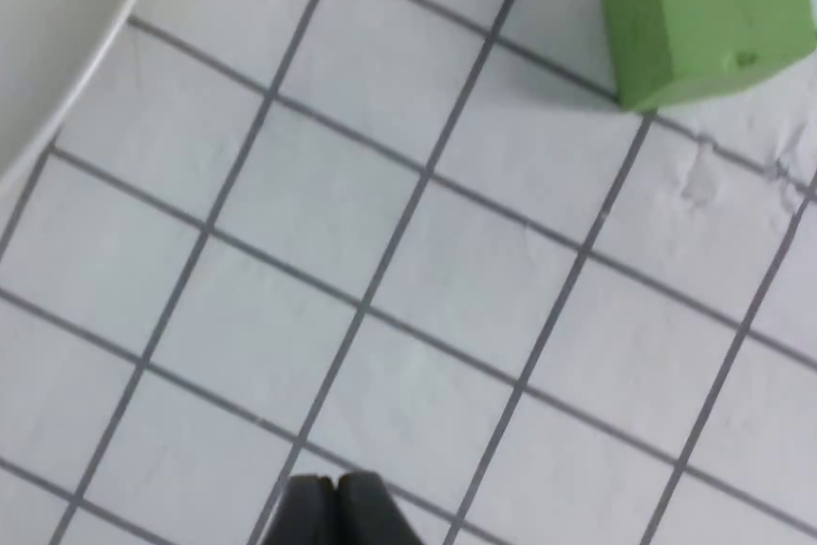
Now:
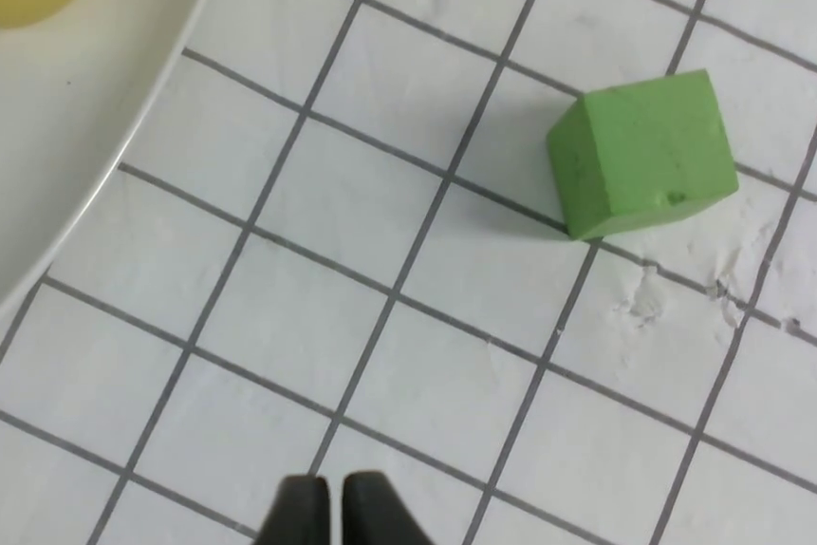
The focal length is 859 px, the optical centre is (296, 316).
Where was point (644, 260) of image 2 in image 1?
[700, 137]
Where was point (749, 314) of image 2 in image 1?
[808, 199]
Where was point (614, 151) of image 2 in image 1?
[680, 12]
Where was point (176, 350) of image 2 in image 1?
[193, 232]
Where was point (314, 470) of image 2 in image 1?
[337, 366]
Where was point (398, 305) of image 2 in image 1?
[431, 184]
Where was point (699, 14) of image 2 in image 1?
out of view
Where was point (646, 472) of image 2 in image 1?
[688, 365]
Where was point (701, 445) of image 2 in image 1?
[747, 342]
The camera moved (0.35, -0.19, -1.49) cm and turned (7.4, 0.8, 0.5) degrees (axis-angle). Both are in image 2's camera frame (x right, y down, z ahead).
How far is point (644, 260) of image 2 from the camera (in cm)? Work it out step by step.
Match in image 1: (700, 137)
Lens distortion: small
Corrected for the turn = (700, 137) rotated by (-7.4, -0.8, -0.5) degrees = (677, 248)
Disparity in x = 677 - 644 = 33 px
Pixels from centre = 677 - 296 = 381 px
Depth = (focal length * move right - pixels from centre * move ahead) / disparity = (859 * 0.35 - 381 * (-1.49)) / 33 = (300.65 - (-567.69)) / 33 = 868.34 / 33 = 26.3 cm
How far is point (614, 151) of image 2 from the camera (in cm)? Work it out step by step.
Match in image 1: (680, 12)
Lens distortion: small
Corrected for the turn = (680, 12) rotated by (-7.4, -0.8, -0.5) degrees = (650, 130)
Disparity in x = 650 - 614 = 36 px
Pixels from centre = 650 - 296 = 354 px
Depth = (focal length * move right - pixels from centre * move ahead) / disparity = (859 * 0.35 - 354 * (-1.49)) / 36 = (300.65 - (-527.46)) / 36 = 828.11 / 36 = 23.0 cm
